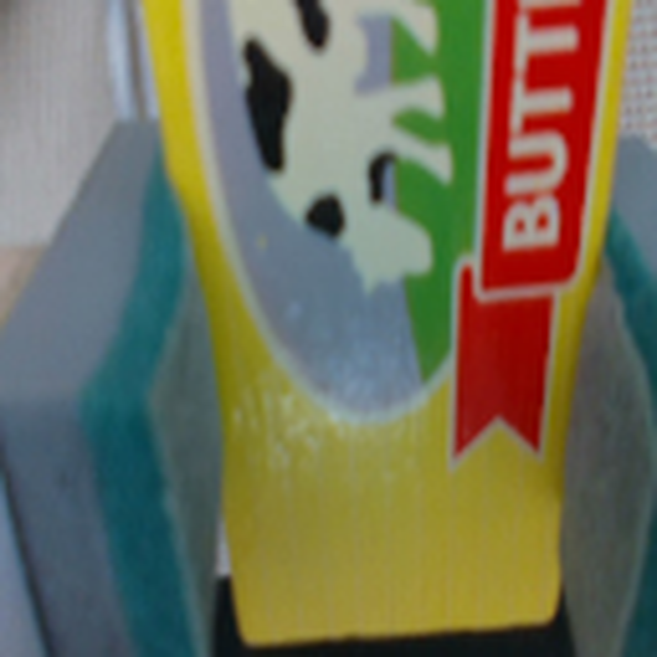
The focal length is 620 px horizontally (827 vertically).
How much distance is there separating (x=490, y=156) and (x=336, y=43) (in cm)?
2.0

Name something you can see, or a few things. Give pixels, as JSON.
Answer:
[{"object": "yellow rectangular butter packet", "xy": [387, 387]}]

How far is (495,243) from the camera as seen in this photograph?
0.249ft

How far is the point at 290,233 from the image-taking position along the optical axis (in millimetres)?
76

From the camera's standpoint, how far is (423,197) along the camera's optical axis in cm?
7.4

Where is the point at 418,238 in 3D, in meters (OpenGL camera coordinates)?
(0.011, 0.009, -0.076)

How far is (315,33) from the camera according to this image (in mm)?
68

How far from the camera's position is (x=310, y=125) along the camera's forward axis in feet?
0.233

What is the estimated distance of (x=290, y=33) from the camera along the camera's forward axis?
0.223 feet

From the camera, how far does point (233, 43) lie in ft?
0.223

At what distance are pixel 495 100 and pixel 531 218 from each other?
0.012 m

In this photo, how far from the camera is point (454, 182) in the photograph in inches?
2.88

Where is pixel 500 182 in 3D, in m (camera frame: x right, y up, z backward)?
(0.020, 0.013, -0.073)
